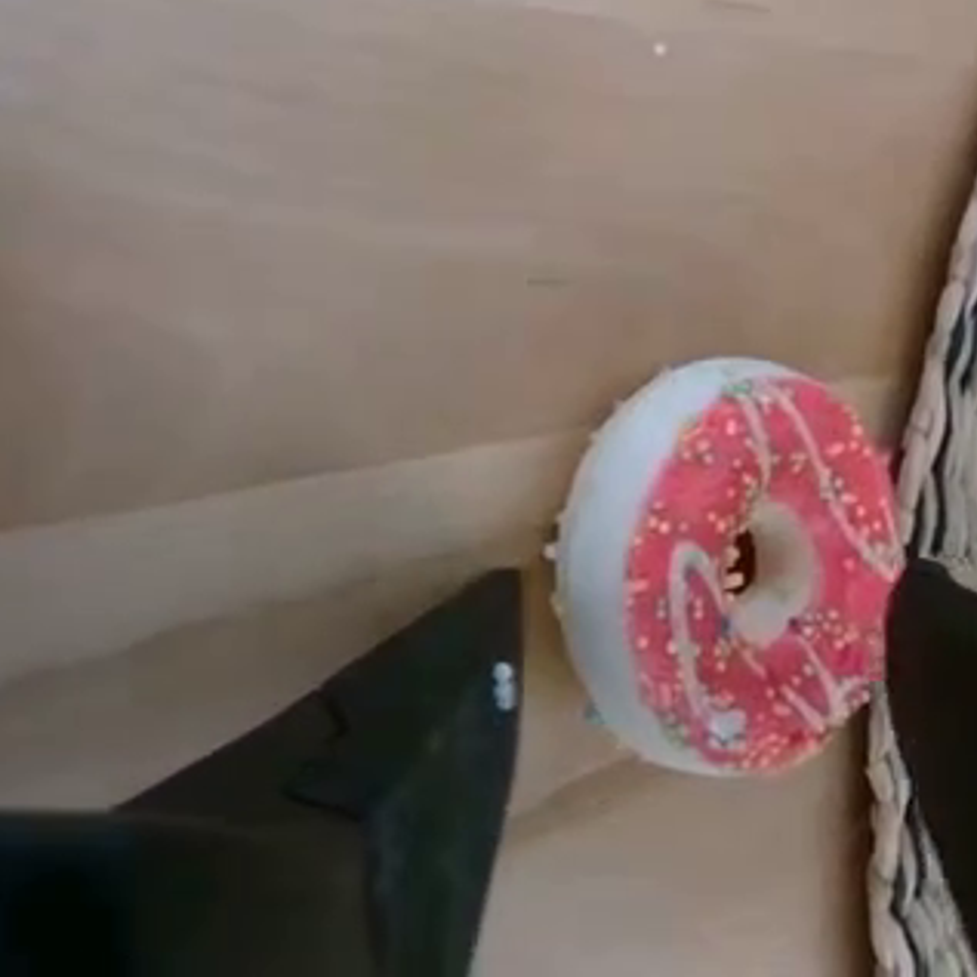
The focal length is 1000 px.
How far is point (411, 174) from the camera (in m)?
0.100
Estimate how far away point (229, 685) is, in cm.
9.3
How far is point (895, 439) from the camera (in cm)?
15.2
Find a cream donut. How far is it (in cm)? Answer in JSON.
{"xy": [728, 550], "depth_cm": 10.9}
